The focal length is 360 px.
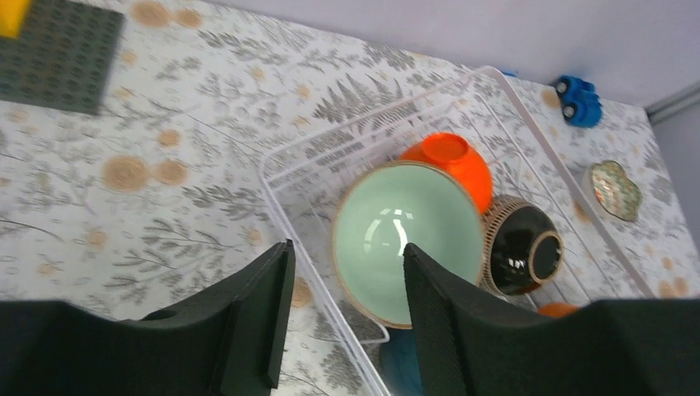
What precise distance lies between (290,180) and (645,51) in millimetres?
599

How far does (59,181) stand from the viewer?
1.057ft

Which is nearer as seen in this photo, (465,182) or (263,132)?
(465,182)

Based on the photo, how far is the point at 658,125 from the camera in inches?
27.96

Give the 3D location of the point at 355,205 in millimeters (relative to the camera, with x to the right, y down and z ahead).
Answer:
(3, 2, 265)

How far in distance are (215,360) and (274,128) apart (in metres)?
0.37

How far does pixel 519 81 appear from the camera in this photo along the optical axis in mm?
595

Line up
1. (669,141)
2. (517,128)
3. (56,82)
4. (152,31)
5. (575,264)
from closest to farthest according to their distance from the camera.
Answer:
(56,82), (152,31), (575,264), (517,128), (669,141)

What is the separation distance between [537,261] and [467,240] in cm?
11.4

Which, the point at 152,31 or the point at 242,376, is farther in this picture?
the point at 152,31

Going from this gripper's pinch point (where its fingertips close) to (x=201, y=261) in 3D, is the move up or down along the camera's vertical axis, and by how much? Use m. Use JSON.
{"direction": "down", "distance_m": 0.038}

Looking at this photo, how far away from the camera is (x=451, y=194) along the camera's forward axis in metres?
0.27

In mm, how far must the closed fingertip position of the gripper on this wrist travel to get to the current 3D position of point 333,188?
266

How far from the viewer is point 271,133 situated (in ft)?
1.35

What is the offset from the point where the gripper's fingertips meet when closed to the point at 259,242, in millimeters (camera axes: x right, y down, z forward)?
(-92, 24, 215)

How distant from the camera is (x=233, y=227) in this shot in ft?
1.18

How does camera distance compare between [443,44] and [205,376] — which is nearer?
[205,376]

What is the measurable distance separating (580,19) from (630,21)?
0.240 ft

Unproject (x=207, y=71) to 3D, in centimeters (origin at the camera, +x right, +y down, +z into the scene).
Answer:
(-16.7, -15.1, 40.9)

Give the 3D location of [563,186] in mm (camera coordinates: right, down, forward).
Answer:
(327, -23, 544)

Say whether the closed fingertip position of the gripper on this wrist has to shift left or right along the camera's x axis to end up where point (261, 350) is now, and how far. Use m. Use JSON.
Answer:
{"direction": "left", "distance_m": 0.022}

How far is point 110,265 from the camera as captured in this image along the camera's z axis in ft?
1.03

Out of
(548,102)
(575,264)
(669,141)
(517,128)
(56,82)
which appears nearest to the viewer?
(56,82)

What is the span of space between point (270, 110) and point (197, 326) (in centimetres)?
38.9

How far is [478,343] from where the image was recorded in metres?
0.06

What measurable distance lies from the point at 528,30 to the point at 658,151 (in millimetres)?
393

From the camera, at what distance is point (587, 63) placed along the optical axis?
1.902 ft
